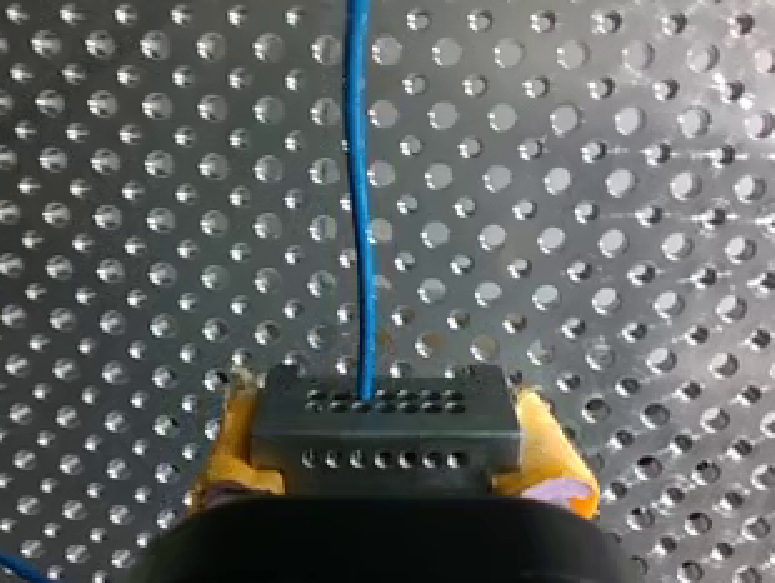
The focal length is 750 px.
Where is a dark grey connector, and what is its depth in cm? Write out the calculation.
Position in the image: (383, 424)
Opposite edges: (251, 431), (518, 431)
Size in the image = 518 - 251 = 267 px
True size ~ 4.0 cm
Distance from the camera = focal length * true size / size in the image = 750 * 4.0 / 267 = 11.2 cm
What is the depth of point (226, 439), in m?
0.120
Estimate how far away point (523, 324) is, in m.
0.267
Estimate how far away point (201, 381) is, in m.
0.287
